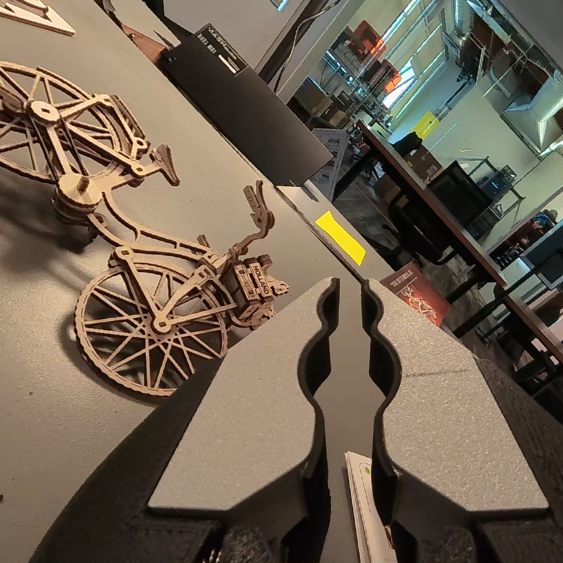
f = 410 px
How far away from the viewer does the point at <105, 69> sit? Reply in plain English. Close to 15.9 inches.
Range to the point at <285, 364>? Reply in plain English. 3.7 inches.
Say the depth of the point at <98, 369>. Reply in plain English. I'd say 6.7 inches.
